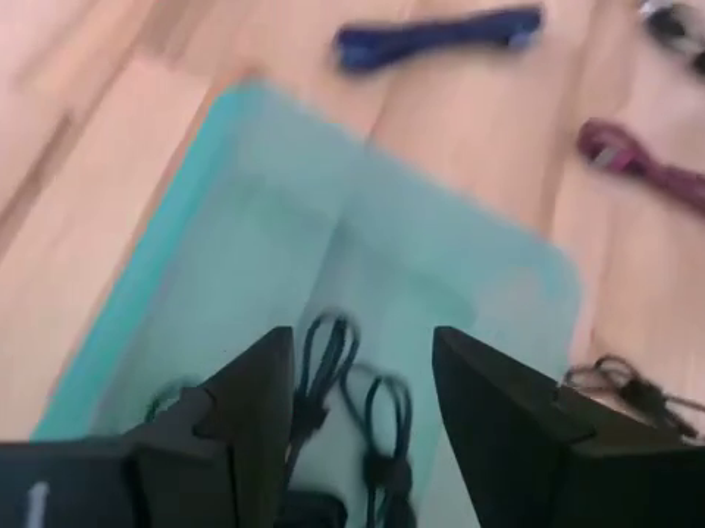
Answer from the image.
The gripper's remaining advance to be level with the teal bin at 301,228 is 0.15 meters.
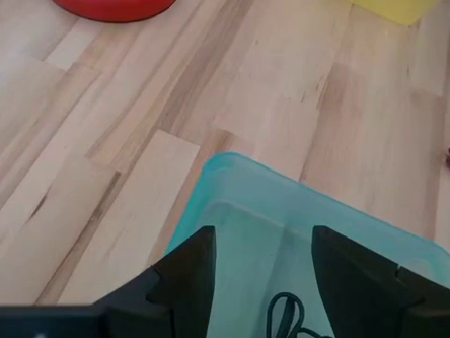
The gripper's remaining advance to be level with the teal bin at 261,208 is 0.16 meters.
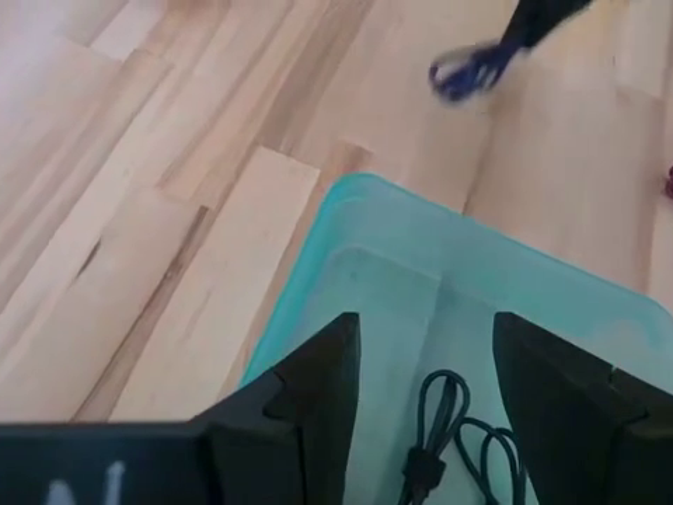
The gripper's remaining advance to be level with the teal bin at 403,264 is 0.16 meters.
